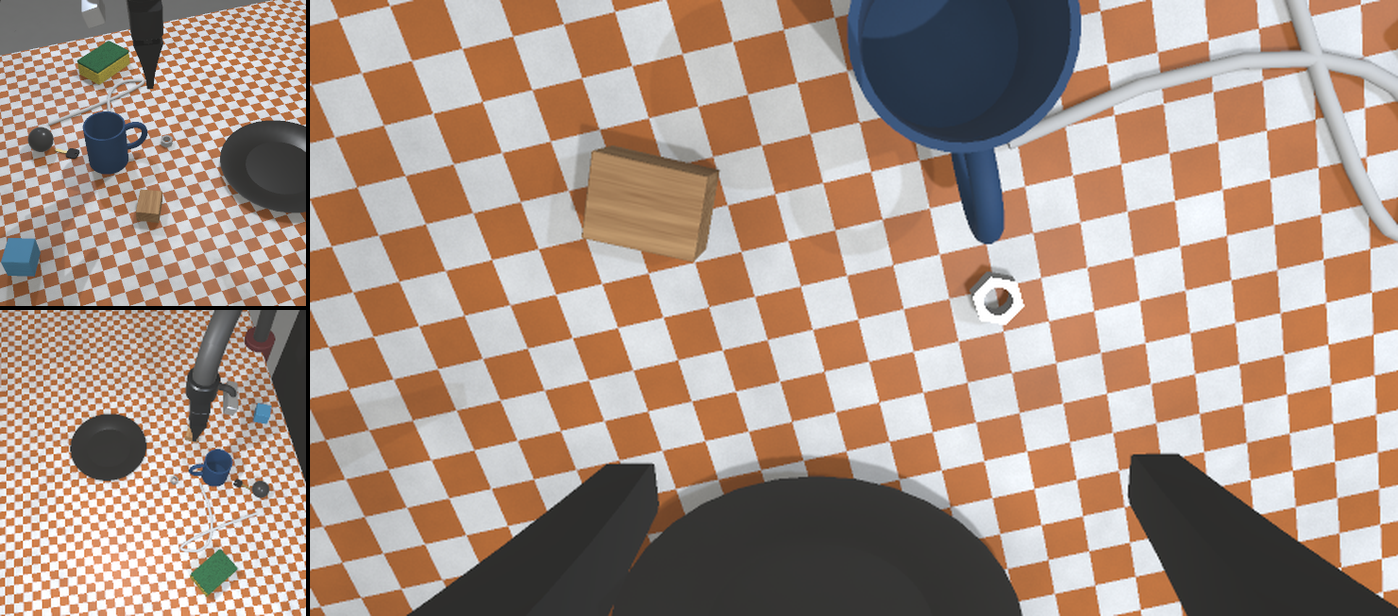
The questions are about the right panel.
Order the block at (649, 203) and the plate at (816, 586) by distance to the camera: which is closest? block
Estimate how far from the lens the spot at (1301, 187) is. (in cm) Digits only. 28.2
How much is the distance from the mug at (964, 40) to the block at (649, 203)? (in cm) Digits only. 13.7
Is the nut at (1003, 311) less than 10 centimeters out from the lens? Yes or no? No
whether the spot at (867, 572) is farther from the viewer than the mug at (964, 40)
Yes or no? Yes
